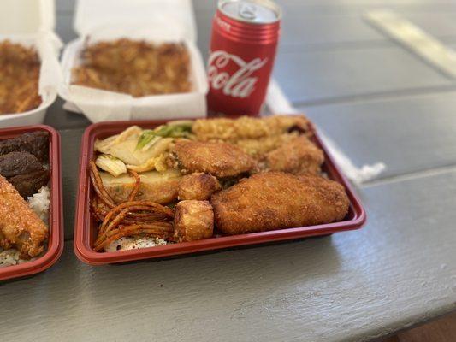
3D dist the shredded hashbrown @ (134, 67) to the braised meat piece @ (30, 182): 23.5 cm
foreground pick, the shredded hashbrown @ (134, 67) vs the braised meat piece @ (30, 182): the braised meat piece
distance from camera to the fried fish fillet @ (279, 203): 43.8 cm
